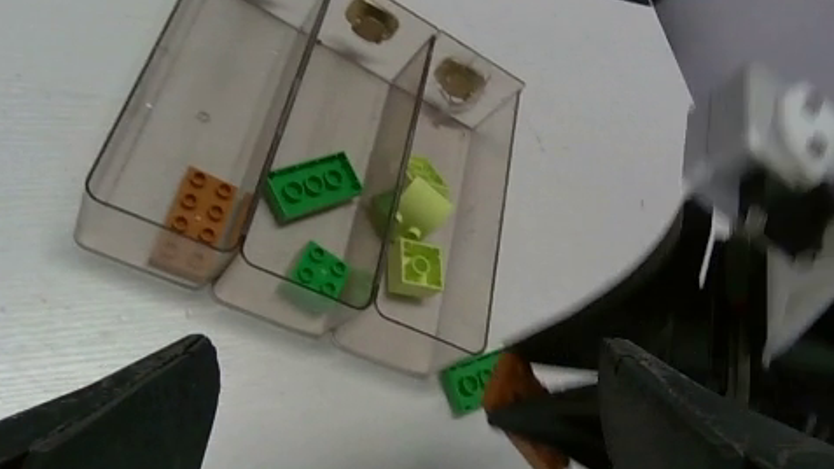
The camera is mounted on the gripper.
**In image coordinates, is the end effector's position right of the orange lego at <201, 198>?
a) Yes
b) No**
a)

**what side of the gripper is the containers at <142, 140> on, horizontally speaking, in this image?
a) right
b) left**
b)

